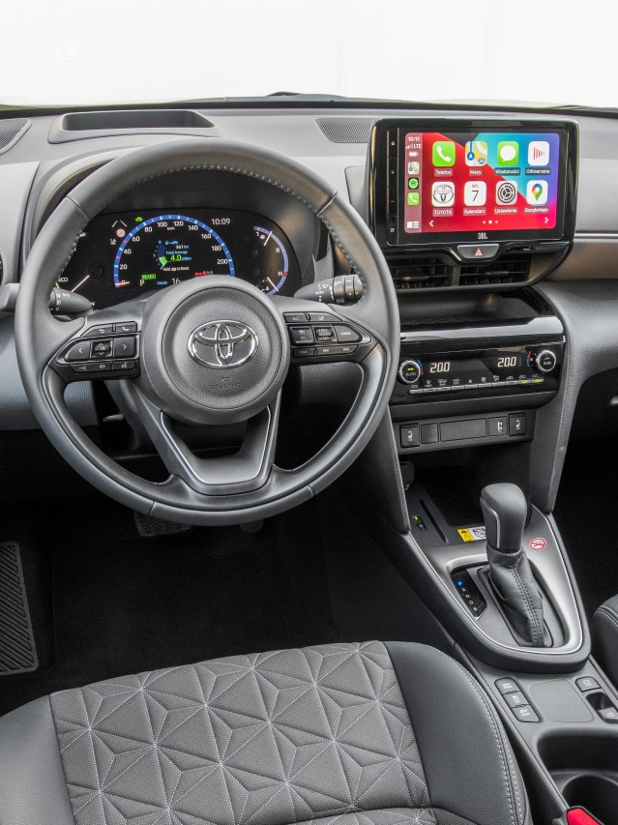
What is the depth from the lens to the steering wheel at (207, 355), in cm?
88.9
